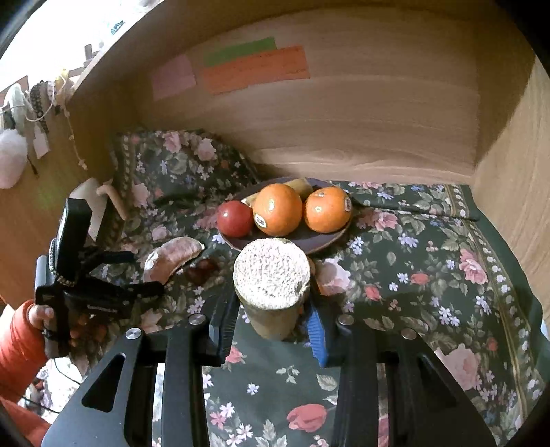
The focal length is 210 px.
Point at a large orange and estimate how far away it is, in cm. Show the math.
Pixel: (277, 205)
Edge pixels: (252, 210), (301, 210)
Apparent span = 301 - 252 = 49 px
Actual span ≈ 6.0 cm
Depth = focal length * actual span / apparent span = 210 * 6.0 / 49 = 25.7 cm
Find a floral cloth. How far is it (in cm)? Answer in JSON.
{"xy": [419, 260], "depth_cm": 20.4}
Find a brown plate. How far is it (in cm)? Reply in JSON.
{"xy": [310, 241], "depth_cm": 25.7}
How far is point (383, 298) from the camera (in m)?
0.18
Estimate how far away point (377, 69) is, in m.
0.23
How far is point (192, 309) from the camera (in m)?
0.21
